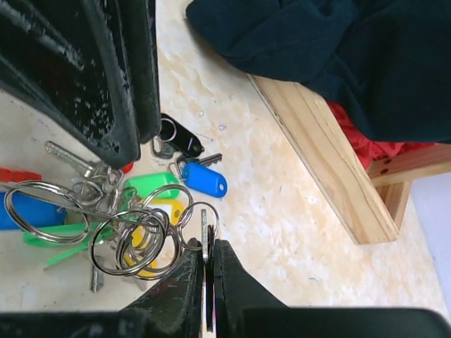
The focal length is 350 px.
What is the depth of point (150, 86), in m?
0.12
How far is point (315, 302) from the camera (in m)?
0.37
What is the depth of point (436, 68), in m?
0.30
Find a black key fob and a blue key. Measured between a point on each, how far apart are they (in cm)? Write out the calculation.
Black key fob: at (173, 133), depth ~ 27.3 cm
Blue key: at (200, 178), depth ~ 28.5 cm
Difference across the image ~ 4.1 cm
Depth difference = 28.5 - 27.3 = 1.2 cm
Total distance = sqrt(difference across the image**2 + depth difference**2) = sqrt(4.1**2 + 1.2**2) = 4.3 cm
